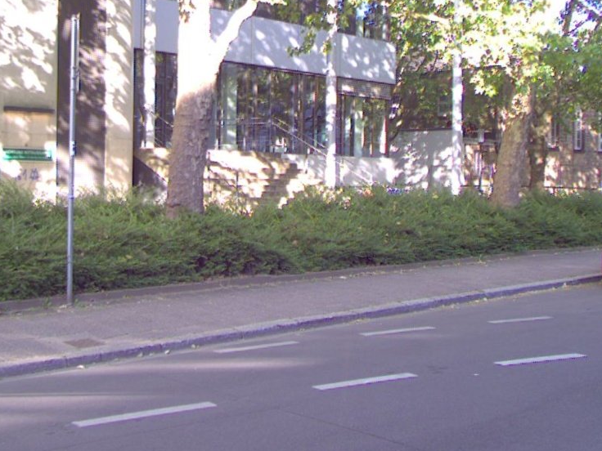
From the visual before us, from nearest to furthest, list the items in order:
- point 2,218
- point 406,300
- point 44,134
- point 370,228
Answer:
point 2,218 → point 406,300 → point 370,228 → point 44,134

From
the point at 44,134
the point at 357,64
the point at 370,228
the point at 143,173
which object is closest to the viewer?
the point at 370,228

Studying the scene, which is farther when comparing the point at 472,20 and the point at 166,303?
the point at 472,20

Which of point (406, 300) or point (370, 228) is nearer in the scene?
point (406, 300)

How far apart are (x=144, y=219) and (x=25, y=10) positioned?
26.8 feet

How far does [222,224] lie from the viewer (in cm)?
1128

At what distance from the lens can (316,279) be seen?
11955 mm

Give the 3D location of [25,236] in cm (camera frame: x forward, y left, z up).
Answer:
(935, 328, -13)

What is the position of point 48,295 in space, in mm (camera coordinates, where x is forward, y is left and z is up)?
(8994, 2869, -775)

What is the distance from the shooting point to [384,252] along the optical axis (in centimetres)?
1380

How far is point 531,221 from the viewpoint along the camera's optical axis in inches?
688

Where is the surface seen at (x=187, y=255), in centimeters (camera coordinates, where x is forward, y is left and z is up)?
(1057, 150, -38)

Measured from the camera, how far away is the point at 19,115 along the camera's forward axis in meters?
17.1

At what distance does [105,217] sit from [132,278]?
1000 mm

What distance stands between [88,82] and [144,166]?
2.95 m

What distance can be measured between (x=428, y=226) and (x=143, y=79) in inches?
373

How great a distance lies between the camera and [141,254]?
1019 centimetres

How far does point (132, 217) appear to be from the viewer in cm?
1070

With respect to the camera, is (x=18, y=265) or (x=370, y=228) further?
(x=370, y=228)

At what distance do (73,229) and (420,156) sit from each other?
1484 inches

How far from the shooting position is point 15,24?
16907 mm

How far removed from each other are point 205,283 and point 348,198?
20.1ft

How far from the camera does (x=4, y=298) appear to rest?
8.62 m
